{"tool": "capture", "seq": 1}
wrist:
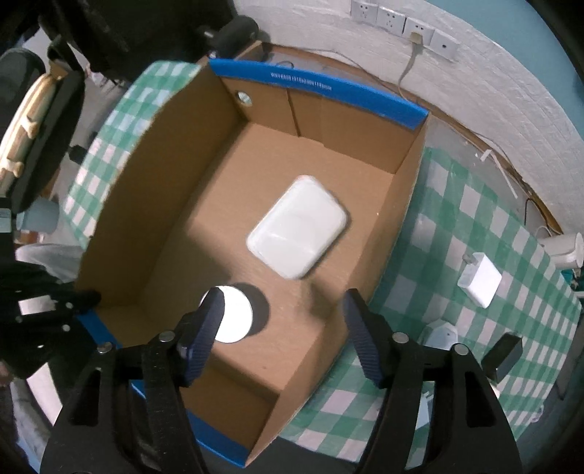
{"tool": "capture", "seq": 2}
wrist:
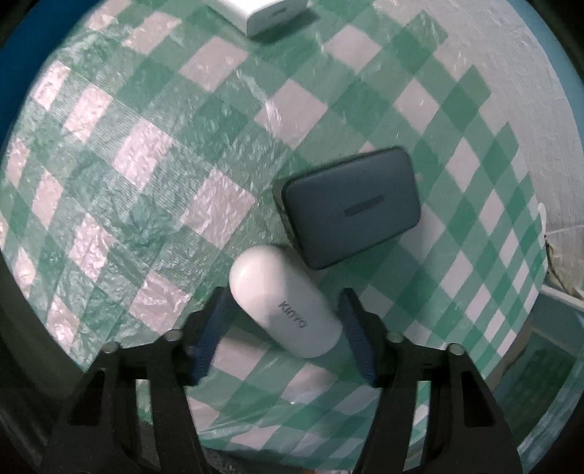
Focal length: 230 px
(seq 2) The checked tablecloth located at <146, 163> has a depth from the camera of 106 millimetres.
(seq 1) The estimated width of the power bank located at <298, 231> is 93 millimetres.
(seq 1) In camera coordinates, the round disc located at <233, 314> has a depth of 205 millimetres.
